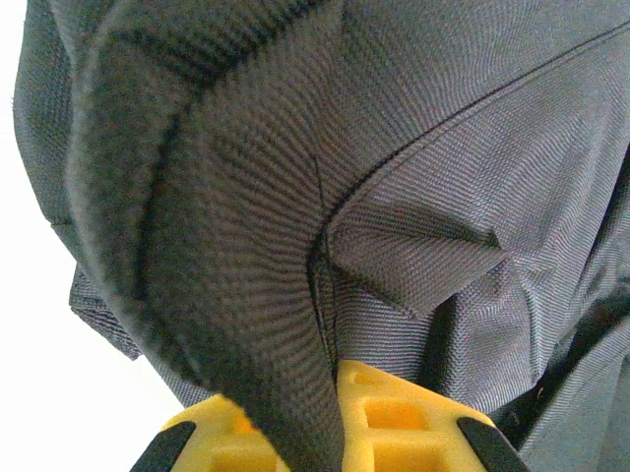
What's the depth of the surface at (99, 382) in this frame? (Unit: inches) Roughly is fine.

6 inches.

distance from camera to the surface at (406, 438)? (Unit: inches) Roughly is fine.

2 inches.

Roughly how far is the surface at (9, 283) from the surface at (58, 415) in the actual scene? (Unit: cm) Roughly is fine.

6 centimetres.

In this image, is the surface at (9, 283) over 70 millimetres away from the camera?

Yes.

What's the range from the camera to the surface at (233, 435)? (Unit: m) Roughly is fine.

0.06 metres.

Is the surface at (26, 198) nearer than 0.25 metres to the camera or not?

Yes.

